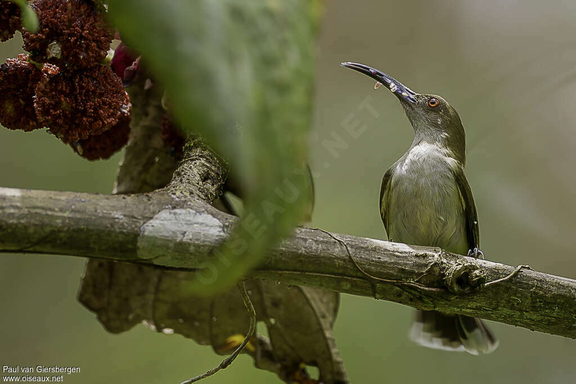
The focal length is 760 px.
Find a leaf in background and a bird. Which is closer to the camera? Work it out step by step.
Leaf in background: at (221, 316), depth ≈ 37.8 cm
Bird: at (432, 205), depth ≈ 41.9 cm
Comparison: 37.8 < 41.9
Answer: leaf in background
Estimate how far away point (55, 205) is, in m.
0.25
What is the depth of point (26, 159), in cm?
49.2
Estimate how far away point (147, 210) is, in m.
0.26
